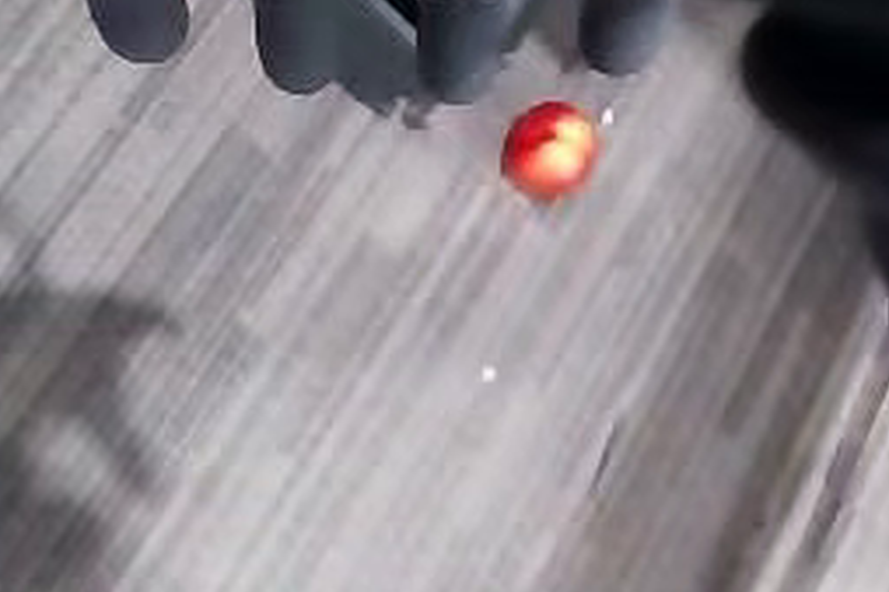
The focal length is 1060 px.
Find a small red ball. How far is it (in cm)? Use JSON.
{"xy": [547, 159], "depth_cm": 68.6}
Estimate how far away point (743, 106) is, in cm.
81.7
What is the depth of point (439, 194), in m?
0.703
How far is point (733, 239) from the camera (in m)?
0.812
